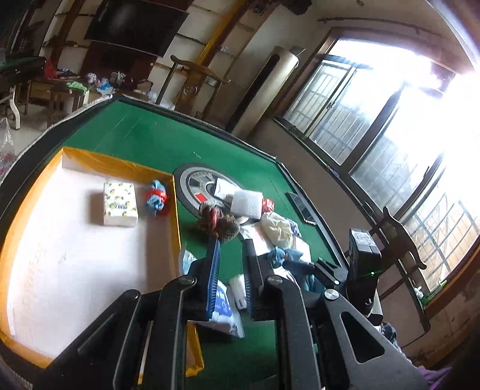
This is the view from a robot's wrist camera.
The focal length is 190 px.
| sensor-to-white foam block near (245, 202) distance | 16.5 inches |
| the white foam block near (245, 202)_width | 2.7 inches |
